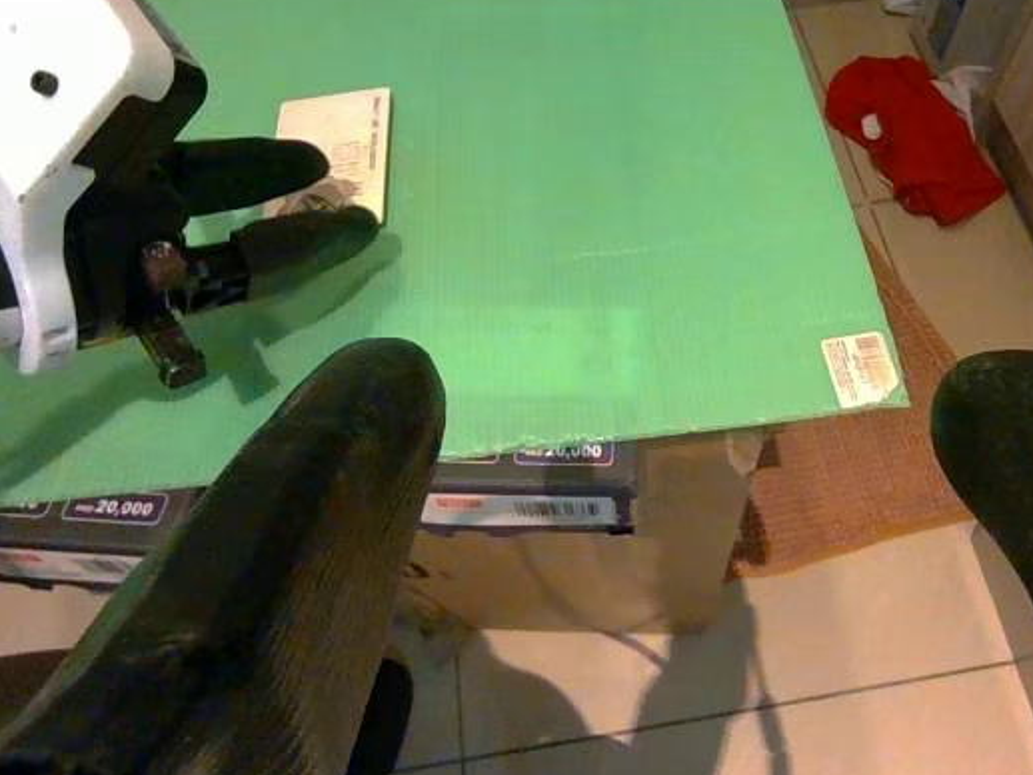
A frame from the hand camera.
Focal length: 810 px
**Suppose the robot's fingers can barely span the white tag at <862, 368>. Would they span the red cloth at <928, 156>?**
no

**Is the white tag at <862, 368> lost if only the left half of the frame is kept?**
yes

